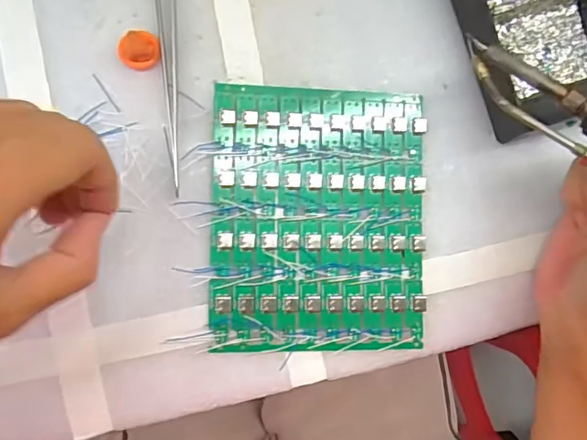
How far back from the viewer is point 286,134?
0.27m

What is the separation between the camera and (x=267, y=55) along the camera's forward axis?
0.28 m

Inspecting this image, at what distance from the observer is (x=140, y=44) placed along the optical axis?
0.26m

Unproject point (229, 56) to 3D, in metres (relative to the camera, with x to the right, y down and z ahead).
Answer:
(-0.034, -0.089, 0.277)

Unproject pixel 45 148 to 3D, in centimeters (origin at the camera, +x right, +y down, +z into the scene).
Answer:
(-7.8, -2.2, 16.3)

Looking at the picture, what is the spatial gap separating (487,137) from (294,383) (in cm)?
17.6

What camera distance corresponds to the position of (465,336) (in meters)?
0.28

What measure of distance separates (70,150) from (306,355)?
0.526ft

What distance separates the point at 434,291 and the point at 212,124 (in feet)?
0.50

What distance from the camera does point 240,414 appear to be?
388 millimetres

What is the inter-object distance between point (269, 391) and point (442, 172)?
0.15m

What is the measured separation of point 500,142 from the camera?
0.936 ft

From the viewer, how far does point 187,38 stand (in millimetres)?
274

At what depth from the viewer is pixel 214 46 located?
0.28m

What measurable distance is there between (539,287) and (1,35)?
317mm

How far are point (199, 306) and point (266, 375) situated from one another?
5.0cm

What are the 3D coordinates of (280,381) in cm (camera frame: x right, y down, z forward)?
(-0.7, 8.5, 26.8)

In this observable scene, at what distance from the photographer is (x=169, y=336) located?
10.34 inches
